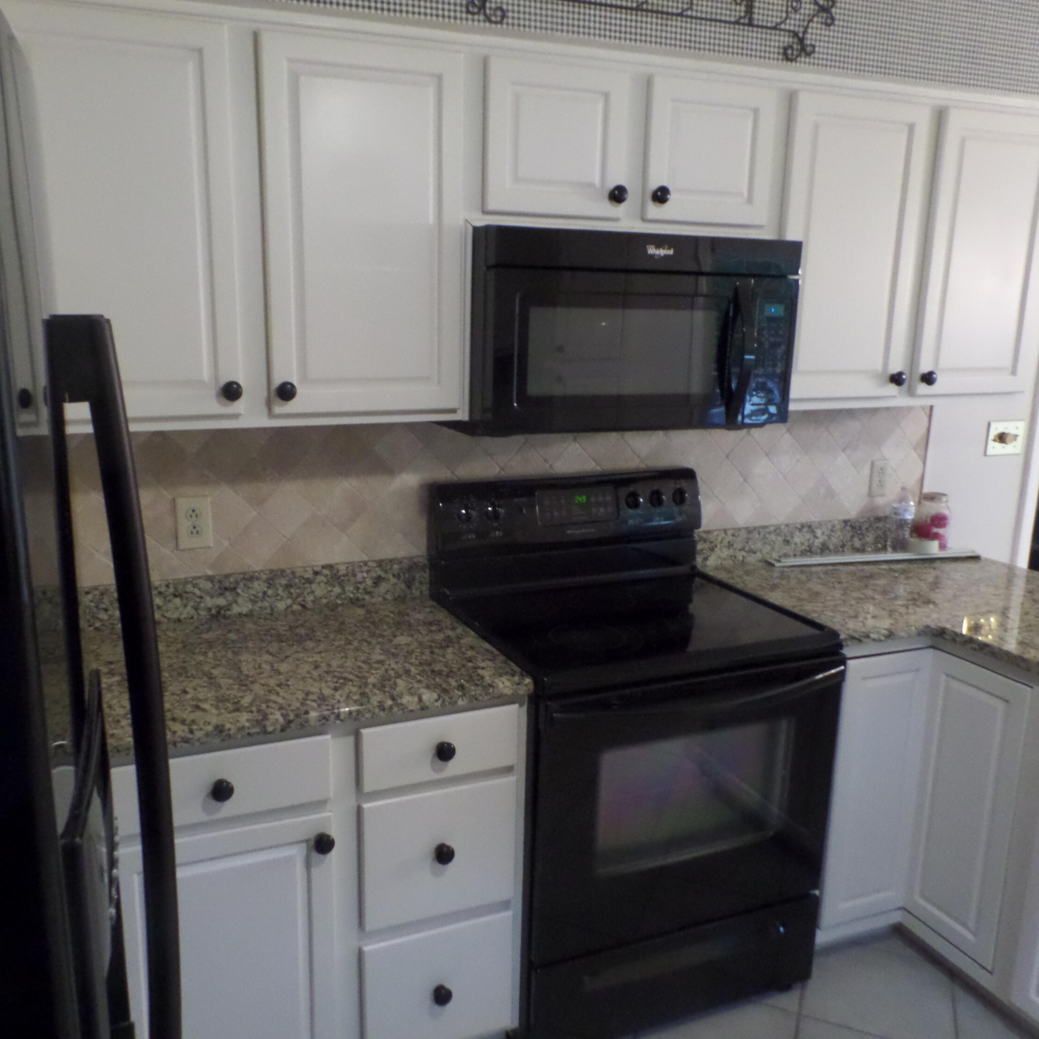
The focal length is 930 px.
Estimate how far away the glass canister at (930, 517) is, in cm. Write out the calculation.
Endpoints: (942, 492), (938, 549)
Physical span ≈ 18.2 cm
Apparent span = sqrt((942 - 938)^2 + (549 - 492)^2) = 57 px
Depth = focal length * physical span / apparent span = 930 * 18.2 / 57 = 296.9 cm
